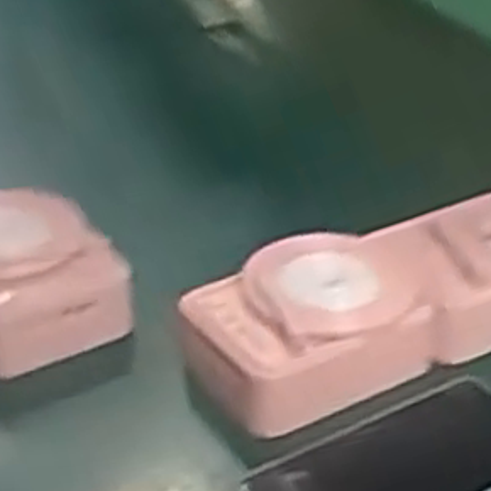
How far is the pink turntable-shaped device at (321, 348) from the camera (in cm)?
66.8
